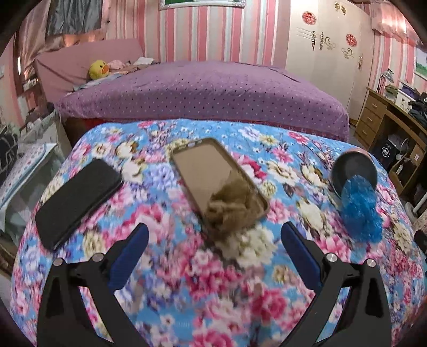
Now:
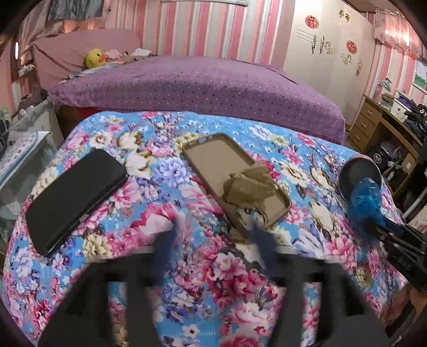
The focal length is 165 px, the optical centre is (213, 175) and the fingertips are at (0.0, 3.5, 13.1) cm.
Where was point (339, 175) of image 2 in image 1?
[332, 172]
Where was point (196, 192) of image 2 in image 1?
[180, 194]
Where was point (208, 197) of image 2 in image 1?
[192, 199]
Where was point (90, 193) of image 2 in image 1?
[90, 198]
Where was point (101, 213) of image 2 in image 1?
[99, 214]
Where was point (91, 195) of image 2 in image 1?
[91, 199]
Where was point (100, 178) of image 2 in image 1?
[99, 185]
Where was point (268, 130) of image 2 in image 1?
[258, 131]
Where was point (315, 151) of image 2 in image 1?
[308, 148]
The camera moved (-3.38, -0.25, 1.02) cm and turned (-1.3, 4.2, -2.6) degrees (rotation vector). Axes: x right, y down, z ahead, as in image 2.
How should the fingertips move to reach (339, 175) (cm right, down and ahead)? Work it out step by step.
In image 1: (332, 172)
Lens distortion: too large to triangulate
Estimated depth ≈ 19.8 cm
Right of the camera ≈ 19.3 cm
Down from the camera ≈ 0.0 cm
Offset = (right, down, depth) - fingertips = (19.3, 0.0, 19.8) - (0.0, 3.5, 13.1) = (19.3, -3.5, 6.7) cm
Between the fingers? no
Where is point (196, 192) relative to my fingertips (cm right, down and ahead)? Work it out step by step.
In image 1: (180, 194)
Lens distortion: small
Corrected for the turn = (180, 194) rotated by (1.3, -4.2, 2.6) degrees = (167, 189)
Disparity in x = 167 - 196 = -29 px
Pixels from centre = 167 - 213 = -46 px
Depth = (focal length × move right - pixels from centre × move ahead) / disparity = (165 × (-3.38) - (-46) × 1.02) / (-29) = (-557.7 - (-46.92)) / (-29) = -510.78 / (-29) = 17.6 cm
Right of the camera = (x - centre x) × depth / focal length = (196 - 213) × 17.6 / 165 = -1.8 cm
Down from the camera = (y - centre y) × depth / focal length = (192 - 175) × 17.6 / 165 = 1.8 cm
Offset = (right, down, depth) - fingertips = (-1.8, 1.8, 17.6) - (0.0, 3.5, 13.1) = (-1.8, -1.7, 4.5) cm
Between the fingers? no
